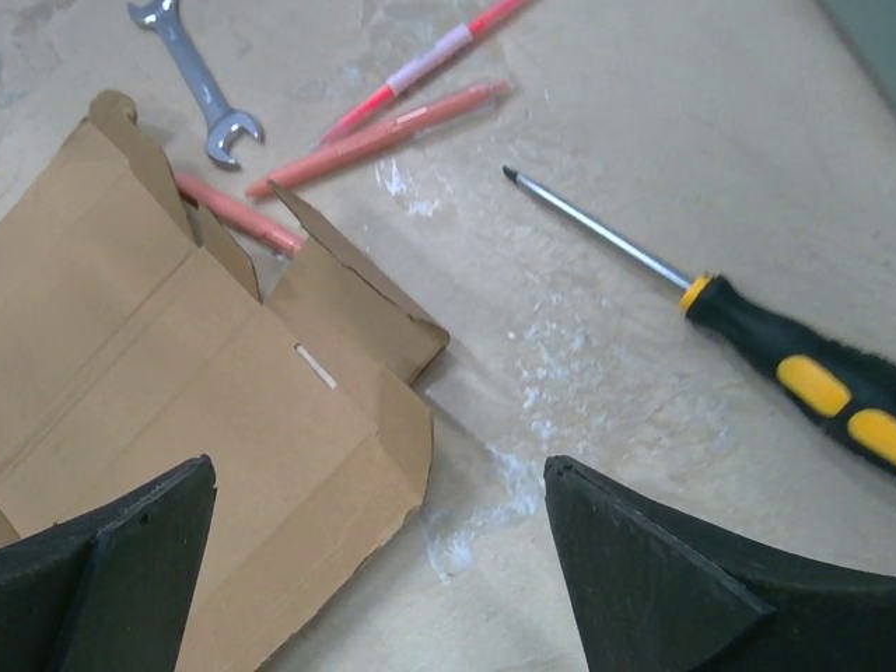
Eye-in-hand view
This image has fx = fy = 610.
If crop_x is updated from the screwdriver at 872,406's center x to the wrench at 230,122's center x, does the crop move toward the right or left? Answer: Left.
If y coordinates were measured upward from the bottom edge of the photo, which of the wrench at 230,122 or the screwdriver at 872,406 would have the smaller y? Answer: The screwdriver.
Suppose someone insists the screwdriver at 872,406 is not farther from the camera than the wrench at 230,122. Are they right or wrong? Answer: Right.
If someone wants to set a spoon beside the screwdriver at 872,406 on the same side as the gripper, which side, right or left, in the camera's view should they use? Answer: Left.
